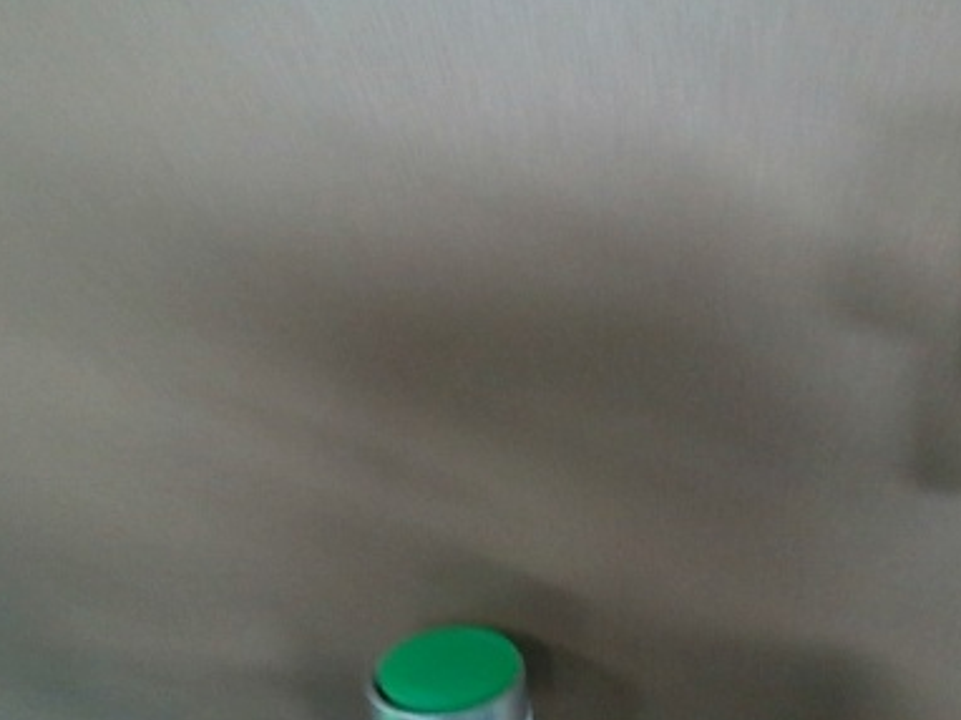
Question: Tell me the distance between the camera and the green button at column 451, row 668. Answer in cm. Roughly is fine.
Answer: 17 centimetres

